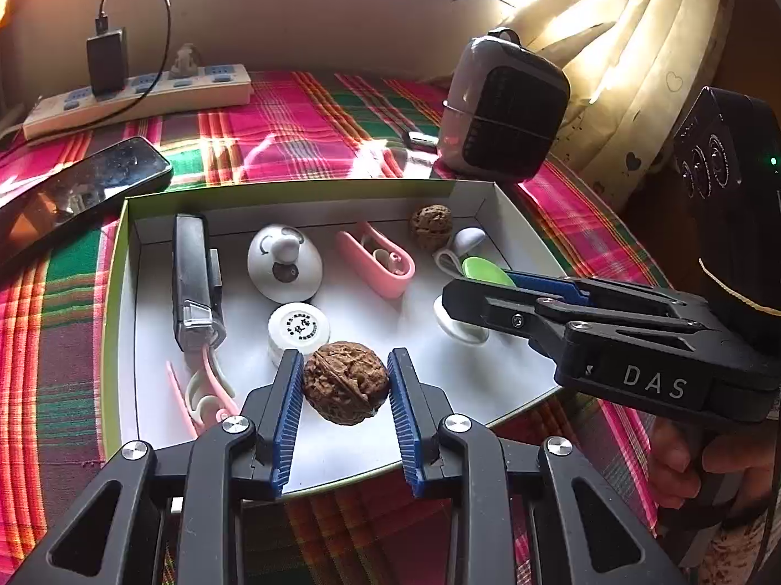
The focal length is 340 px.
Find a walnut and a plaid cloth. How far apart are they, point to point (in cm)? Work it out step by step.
Walnut: pixel (345, 379), depth ≈ 10.2 cm
Plaid cloth: pixel (382, 546), depth ≈ 10.4 cm
Difference across the image ≈ 7.8 cm
Depth difference = 10.4 − 10.2 = 0.2 cm
Distance = √(difference across the image² + depth difference²) = √(7.8² + 0.2²) = 7.8 cm
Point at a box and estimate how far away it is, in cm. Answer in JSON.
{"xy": [499, 379], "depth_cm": 16.4}
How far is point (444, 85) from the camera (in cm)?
49.0
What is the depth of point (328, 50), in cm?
42.2
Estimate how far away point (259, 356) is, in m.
0.147
